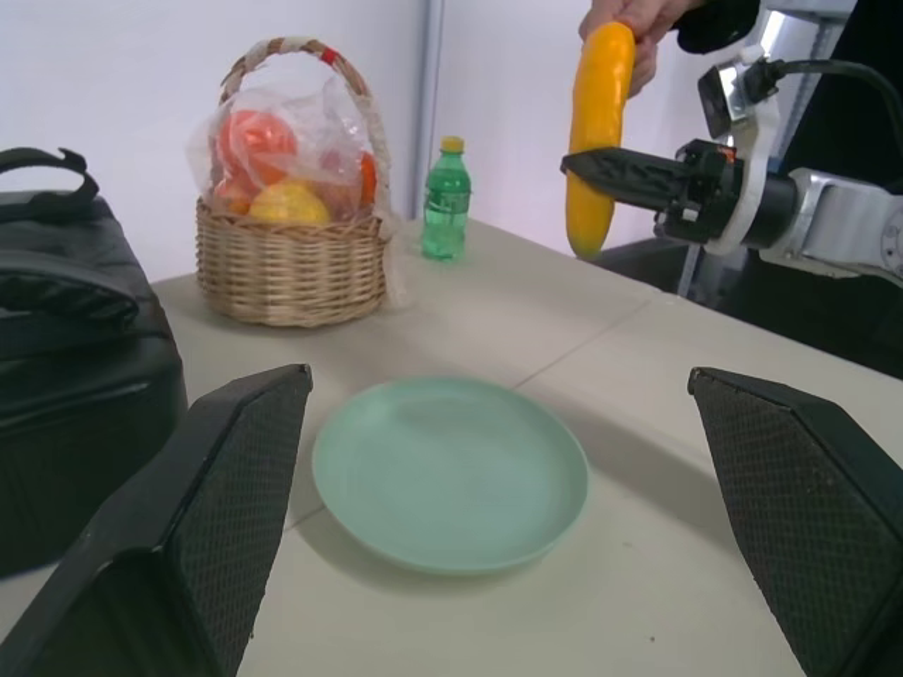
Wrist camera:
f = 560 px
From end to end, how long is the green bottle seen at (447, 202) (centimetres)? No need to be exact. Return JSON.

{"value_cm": 16}

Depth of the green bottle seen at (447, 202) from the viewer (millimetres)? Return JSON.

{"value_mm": 709}

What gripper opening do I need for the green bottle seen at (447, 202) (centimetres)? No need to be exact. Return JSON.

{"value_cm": 5}

